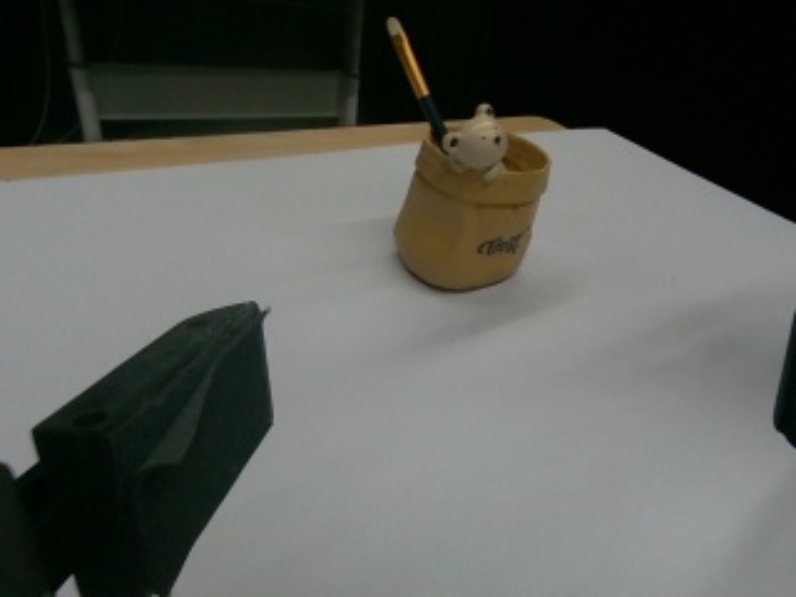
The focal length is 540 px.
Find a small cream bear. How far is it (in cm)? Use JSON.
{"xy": [476, 143], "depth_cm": 26.5}
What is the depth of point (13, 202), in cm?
30.7
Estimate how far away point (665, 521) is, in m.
0.223
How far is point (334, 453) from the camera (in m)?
0.216
